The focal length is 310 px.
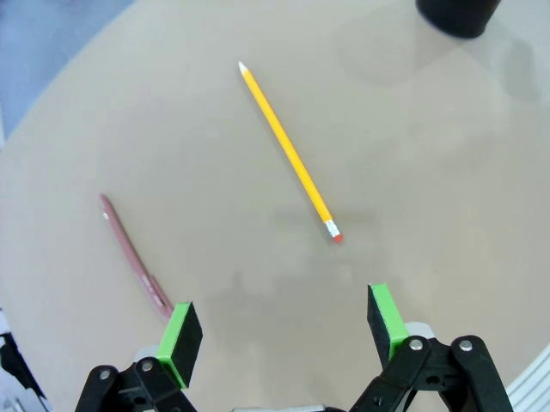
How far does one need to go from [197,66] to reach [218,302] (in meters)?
0.225

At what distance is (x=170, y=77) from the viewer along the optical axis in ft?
0.934

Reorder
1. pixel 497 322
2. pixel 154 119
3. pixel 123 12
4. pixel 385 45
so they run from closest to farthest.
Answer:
1. pixel 497 322
2. pixel 385 45
3. pixel 154 119
4. pixel 123 12

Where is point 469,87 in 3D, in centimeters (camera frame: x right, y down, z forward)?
(18.0, -11.5, 23.7)

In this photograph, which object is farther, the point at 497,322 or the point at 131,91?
the point at 131,91

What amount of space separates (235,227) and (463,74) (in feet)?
0.839

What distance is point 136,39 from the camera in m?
0.300

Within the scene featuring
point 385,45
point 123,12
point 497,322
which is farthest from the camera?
point 123,12

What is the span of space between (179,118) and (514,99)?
12.95 inches

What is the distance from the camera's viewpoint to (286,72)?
26.5 centimetres

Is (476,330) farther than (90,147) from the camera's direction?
No

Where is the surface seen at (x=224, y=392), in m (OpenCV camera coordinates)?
(-0.047, 0.163, 0.245)

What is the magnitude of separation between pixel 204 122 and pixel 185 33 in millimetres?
117

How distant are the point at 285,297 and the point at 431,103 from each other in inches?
8.28

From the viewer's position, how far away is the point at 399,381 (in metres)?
0.078

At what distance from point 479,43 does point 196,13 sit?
304 millimetres

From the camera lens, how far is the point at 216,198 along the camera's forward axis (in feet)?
0.864

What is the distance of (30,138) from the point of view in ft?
1.040

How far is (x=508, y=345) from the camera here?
20.9 cm

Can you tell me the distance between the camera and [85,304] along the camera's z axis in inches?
10.90

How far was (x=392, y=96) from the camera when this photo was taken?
24.8cm

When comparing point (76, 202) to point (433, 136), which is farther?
point (76, 202)

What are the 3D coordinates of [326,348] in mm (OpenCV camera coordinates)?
(40, 112, 237)
